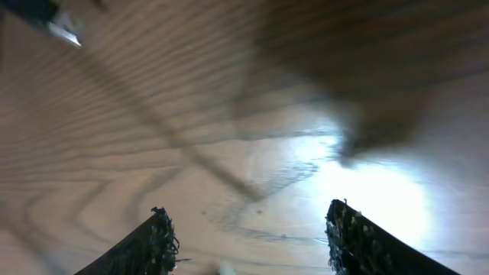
Q1. What would it take, sideways and vertically, for the arm to point at the plug at <62, 30>? Round it. Tell me briefly.
A1. 0.11m left and 0.07m up, then it's aligned.

Q2. how far forward along the gripper's pointing direction is the plug at <62, 30> relative to the finger tips
Round it. Tell me briefly.
A2. I'd say 0.09m.

